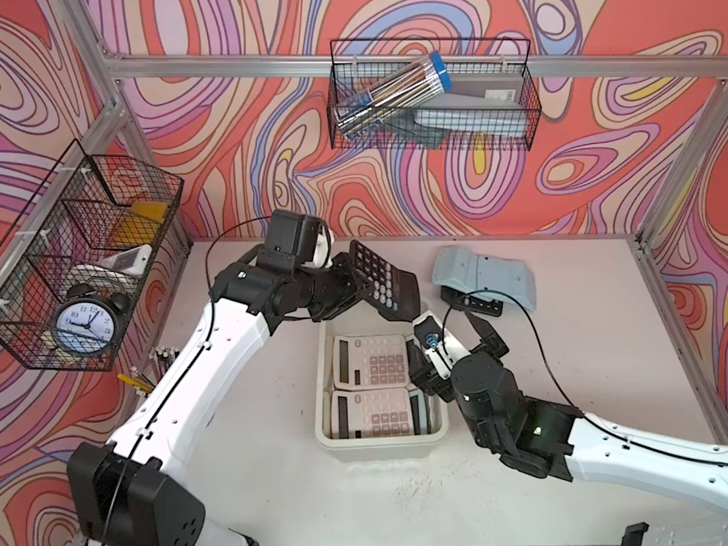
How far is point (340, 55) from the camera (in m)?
0.916
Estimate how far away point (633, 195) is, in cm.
117.5
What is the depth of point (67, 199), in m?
0.778
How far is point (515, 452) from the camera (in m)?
0.561
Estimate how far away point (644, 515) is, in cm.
83.5
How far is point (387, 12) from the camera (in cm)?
86.9
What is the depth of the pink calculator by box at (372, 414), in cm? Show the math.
True size ≈ 9.4 cm
Edges: (372, 388), (372, 440)
Size in pixels = 440 - 388 = 52 px
Focal length ≈ 480 px
Distance = focal length * true size / size in pixels = 480 * 9.4 / 52 = 86.8 cm
